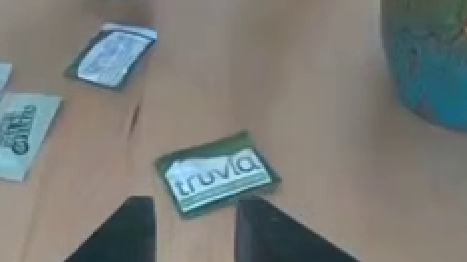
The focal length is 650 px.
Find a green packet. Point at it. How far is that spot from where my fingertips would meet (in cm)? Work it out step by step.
Where the fingertips would meet: pixel (204, 238), depth: about 10.9 cm
Green packet: pixel (213, 171), depth: about 31.3 cm
Forward = object depth - fingertip depth = 31.3 - 10.9 = 20.4 cm
Right of the fingertips: about 2.4 cm
Down from the fingertips: about 0.2 cm
Total distance = sqrt(forward^2 + right^2 + down^2) = sqrt(20.4^2 + 2.4^2 + 0.2^2) = 20.5 cm
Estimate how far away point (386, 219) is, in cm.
28.9
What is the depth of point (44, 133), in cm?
34.4
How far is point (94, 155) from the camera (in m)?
0.33
